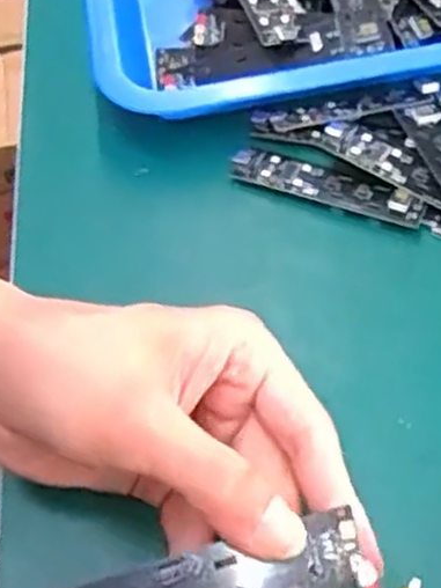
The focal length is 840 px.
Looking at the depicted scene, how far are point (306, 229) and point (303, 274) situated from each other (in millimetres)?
23

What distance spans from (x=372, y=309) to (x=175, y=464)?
139 mm

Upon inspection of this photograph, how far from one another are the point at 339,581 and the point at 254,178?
0.640 ft

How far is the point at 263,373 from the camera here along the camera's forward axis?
0.276 metres

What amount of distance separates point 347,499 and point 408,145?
0.184 meters

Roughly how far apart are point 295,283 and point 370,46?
12.2cm

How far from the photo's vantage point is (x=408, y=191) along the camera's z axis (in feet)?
1.201

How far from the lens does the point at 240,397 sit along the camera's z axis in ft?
0.916

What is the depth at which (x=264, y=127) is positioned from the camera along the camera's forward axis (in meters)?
0.406

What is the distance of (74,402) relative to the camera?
0.261 metres

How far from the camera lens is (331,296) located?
0.363m

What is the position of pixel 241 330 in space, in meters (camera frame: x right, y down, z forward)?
(0.007, 0.011, 0.280)

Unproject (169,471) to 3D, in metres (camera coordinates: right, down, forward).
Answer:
(-0.013, 0.049, 0.250)

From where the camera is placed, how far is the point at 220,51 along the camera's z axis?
1.364 ft

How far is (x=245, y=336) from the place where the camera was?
0.278 m

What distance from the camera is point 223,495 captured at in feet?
0.806

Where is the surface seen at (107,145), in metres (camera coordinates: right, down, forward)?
(-0.056, -0.076, 0.427)
